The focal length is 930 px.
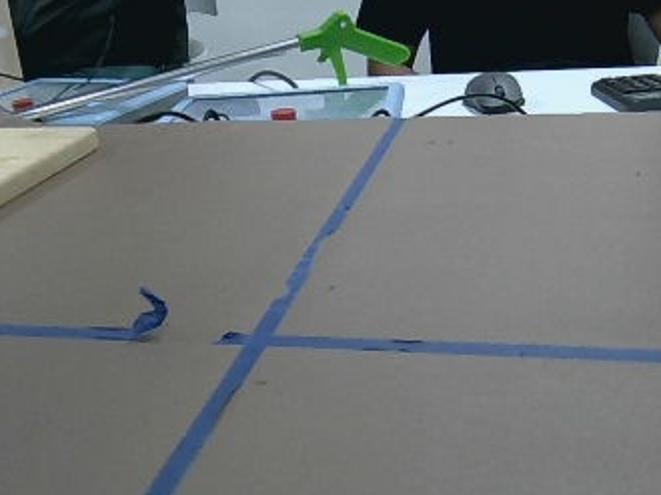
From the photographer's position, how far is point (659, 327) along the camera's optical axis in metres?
0.396

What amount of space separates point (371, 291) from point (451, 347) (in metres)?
0.070

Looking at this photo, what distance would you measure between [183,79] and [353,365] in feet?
3.011

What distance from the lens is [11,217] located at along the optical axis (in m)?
0.594

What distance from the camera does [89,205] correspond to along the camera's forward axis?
2.003 ft

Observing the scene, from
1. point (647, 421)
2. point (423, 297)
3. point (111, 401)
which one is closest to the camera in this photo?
point (647, 421)

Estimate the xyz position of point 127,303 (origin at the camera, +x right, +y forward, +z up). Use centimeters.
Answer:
(-10.1, 45.5, -2.8)

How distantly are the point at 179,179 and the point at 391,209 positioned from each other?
0.557 ft

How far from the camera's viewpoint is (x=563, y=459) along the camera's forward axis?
309 mm

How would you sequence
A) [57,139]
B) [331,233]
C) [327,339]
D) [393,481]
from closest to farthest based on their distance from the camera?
[393,481]
[327,339]
[331,233]
[57,139]

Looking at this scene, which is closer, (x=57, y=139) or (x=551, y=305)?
(x=551, y=305)

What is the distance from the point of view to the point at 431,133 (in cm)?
71.8

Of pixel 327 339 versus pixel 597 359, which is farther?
pixel 327 339

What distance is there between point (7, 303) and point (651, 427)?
12.32 inches

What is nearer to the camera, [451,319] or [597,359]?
[597,359]

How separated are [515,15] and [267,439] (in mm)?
1453

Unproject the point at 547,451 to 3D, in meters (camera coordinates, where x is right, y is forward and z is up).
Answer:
(0.074, 0.315, -0.070)

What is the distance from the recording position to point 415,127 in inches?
29.16

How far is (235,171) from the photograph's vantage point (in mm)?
657

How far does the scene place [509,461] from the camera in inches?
12.20

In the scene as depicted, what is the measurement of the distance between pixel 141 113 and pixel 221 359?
0.918 m

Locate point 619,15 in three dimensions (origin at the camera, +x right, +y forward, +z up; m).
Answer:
(0.502, 1.668, 0.402)

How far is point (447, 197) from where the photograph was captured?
57.4 centimetres
